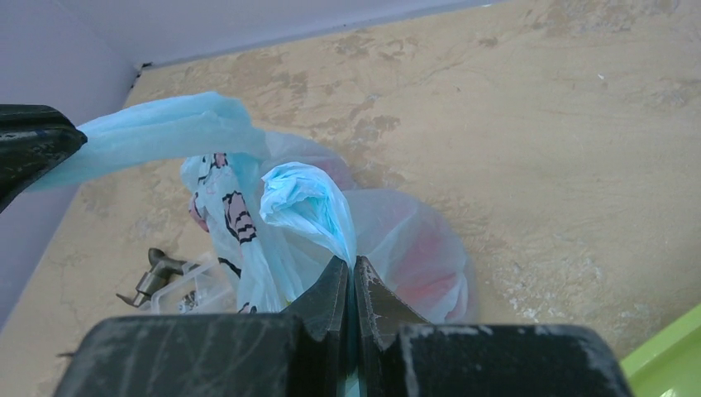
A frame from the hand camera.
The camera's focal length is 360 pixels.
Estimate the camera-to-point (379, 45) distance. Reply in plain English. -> 51.8 centimetres or so.
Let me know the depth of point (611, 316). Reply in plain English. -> Its depth is about 28.3 centimetres.
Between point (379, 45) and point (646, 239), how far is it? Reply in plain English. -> It comes to 40.0 centimetres.
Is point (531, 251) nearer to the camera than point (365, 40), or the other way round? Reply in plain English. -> Point (531, 251) is nearer.
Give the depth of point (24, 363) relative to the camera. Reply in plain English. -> Point (24, 363) sits about 51.3 centimetres away.
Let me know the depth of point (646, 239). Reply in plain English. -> 29.6 centimetres from the camera.
